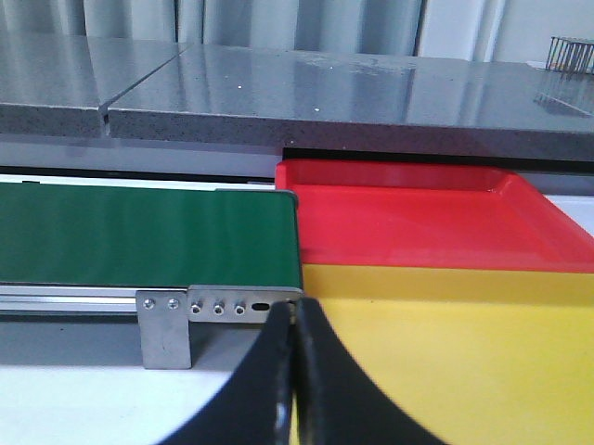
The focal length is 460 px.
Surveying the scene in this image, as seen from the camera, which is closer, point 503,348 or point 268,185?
point 503,348

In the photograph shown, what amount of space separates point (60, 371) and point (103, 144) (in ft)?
1.137

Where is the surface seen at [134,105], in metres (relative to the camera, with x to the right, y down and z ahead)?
(-0.203, -0.135, 0.583)

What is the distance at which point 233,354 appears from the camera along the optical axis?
346mm

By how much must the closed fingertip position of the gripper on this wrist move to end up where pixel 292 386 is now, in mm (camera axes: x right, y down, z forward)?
(-3, 2, -27)

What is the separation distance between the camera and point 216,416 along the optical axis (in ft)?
0.223

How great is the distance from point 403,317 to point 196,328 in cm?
17.3

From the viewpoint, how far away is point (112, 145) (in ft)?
1.954

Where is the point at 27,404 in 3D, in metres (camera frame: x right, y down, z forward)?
(-0.173, 0.125, 0.298)

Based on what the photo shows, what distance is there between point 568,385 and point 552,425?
0.045 metres

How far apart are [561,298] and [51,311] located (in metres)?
0.413

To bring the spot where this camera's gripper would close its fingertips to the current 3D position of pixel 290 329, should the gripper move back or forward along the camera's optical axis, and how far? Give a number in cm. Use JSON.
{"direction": "back", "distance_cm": 1.9}

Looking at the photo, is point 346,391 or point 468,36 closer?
point 346,391

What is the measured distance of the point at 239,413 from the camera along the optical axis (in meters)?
0.069

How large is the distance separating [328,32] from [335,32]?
19 millimetres

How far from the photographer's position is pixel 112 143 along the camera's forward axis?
59.4 centimetres

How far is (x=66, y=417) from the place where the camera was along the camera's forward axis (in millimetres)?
292

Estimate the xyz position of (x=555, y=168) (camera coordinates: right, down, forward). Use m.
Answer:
(0.359, -0.060, 0.633)

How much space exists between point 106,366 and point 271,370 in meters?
0.291

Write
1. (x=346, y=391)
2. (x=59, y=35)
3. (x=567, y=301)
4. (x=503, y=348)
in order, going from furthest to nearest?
(x=59, y=35), (x=567, y=301), (x=503, y=348), (x=346, y=391)

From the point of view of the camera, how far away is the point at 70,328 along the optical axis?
361 millimetres

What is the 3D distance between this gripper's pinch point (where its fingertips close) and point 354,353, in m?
0.250

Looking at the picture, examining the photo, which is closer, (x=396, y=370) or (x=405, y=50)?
(x=396, y=370)

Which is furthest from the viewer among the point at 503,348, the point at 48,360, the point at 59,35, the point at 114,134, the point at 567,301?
the point at 59,35

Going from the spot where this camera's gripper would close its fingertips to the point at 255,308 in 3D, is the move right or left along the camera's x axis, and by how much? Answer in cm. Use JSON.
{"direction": "left", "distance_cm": 2.9}

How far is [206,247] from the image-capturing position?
1.131 ft

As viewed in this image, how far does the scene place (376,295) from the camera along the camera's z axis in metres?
0.408
